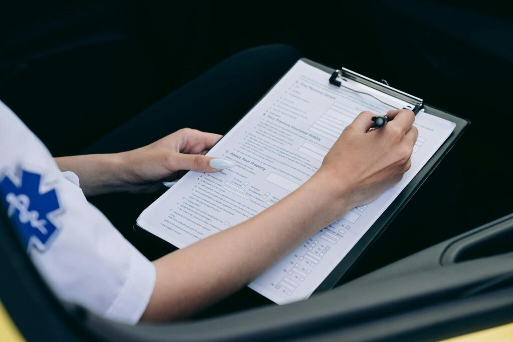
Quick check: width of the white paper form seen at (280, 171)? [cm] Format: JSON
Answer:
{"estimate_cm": 20.4}
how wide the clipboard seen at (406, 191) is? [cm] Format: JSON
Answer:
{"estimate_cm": 20.7}
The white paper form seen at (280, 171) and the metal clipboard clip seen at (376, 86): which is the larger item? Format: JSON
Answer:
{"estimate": "white paper form"}
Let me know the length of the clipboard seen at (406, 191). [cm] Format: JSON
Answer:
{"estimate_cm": 29.5}
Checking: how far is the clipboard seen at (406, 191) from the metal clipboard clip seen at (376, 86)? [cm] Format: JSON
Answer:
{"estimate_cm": 16.1}
